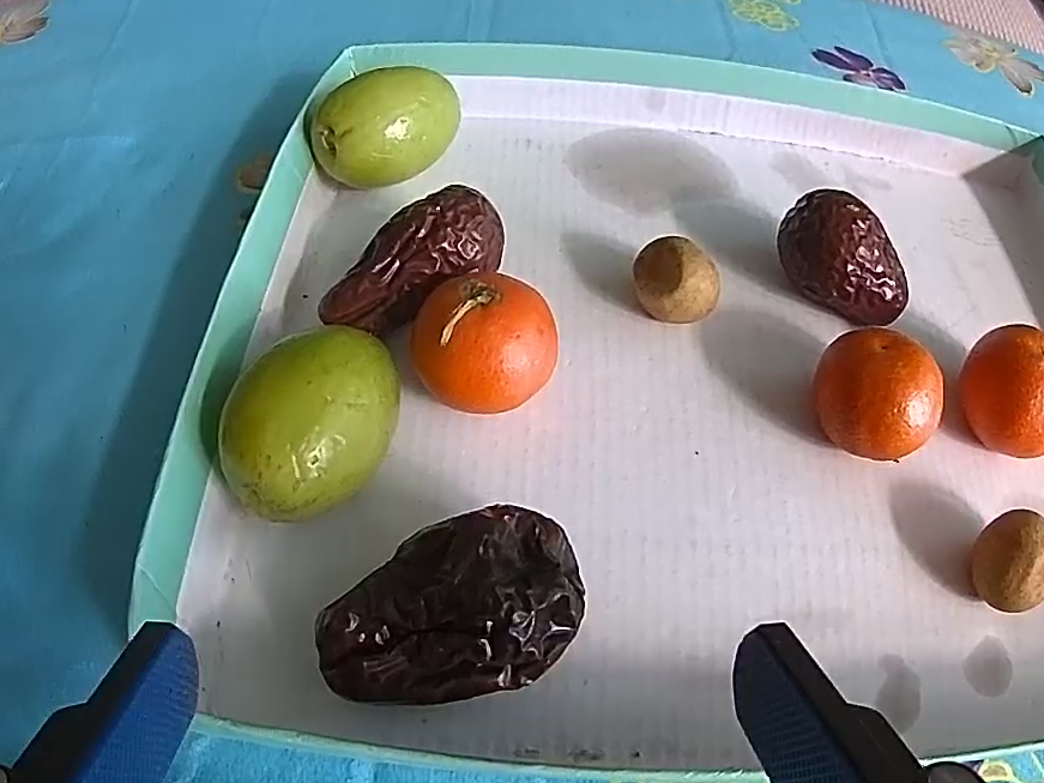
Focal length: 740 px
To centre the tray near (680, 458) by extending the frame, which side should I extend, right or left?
right
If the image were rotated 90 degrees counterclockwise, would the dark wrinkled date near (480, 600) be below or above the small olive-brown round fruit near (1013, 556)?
below
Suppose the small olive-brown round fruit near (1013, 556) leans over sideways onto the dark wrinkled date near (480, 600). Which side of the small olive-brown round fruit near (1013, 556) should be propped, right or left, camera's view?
left
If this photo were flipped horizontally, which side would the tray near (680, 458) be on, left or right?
left
